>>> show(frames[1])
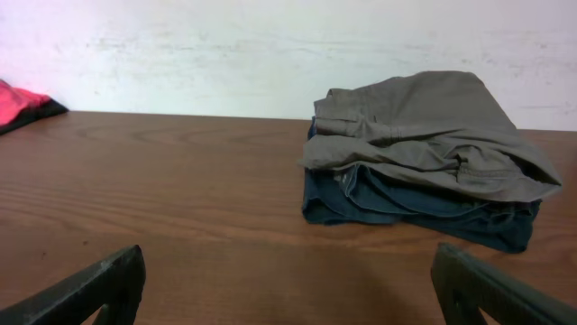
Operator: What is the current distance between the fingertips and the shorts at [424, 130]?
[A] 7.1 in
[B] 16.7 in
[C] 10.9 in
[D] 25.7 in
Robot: C
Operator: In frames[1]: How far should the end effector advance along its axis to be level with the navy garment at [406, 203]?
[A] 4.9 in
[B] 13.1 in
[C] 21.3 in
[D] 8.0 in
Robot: D
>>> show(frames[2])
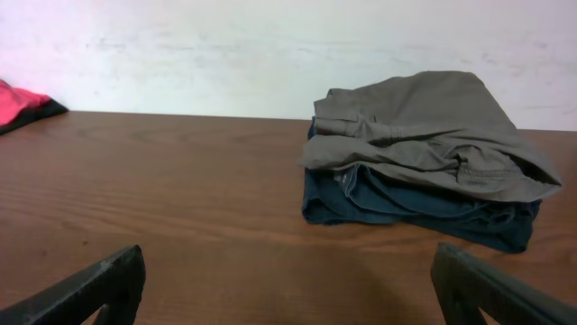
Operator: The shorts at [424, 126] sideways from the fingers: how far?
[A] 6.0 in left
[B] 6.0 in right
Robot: B
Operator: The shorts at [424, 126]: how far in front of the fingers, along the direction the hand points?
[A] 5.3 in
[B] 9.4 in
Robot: B
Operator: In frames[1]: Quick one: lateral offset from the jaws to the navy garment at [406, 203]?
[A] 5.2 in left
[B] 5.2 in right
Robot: B
